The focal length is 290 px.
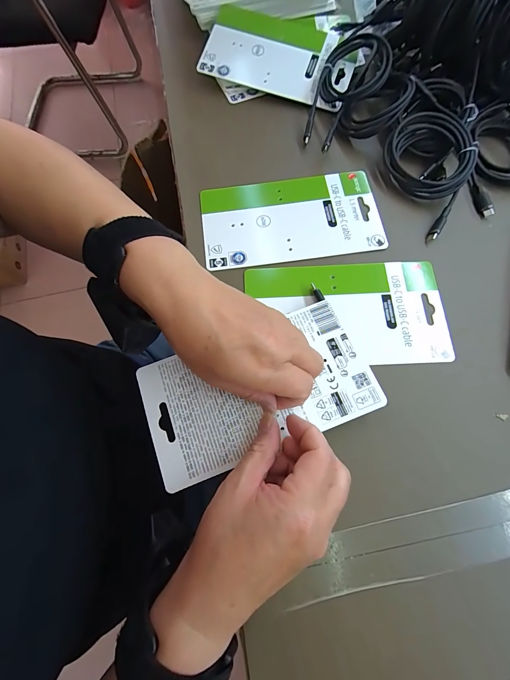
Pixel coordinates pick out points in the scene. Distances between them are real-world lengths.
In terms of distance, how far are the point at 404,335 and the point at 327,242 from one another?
11.5cm

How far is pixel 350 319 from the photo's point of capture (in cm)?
26.1

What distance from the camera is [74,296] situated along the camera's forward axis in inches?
44.02

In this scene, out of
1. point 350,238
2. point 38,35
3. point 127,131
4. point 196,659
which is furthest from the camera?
point 127,131

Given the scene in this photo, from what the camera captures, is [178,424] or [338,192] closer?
[178,424]

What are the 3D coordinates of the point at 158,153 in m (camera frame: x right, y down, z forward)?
(-0.225, -0.435, 0.683)

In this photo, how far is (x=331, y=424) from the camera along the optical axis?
22.7 centimetres

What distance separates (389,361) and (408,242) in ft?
0.411

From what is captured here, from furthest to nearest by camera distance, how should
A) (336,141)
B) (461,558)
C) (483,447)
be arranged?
(336,141) → (483,447) → (461,558)

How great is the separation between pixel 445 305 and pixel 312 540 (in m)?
0.230

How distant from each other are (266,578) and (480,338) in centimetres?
25.1

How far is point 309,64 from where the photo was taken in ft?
1.148

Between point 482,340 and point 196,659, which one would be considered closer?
point 196,659

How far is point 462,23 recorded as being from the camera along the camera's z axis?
29.0cm

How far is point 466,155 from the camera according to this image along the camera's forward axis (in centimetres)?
28.5

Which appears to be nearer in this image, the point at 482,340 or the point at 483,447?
the point at 483,447

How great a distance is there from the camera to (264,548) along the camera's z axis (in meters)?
0.155

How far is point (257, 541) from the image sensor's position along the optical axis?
0.156 meters

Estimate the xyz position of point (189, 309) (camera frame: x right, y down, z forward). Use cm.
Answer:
(-4.0, -1.9, 18.0)

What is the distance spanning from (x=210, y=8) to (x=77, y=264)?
909 millimetres

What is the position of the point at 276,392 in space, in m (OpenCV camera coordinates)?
(0.014, 0.035, 0.195)

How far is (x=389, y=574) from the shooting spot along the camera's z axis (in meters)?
0.206

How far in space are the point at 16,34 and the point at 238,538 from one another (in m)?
1.480
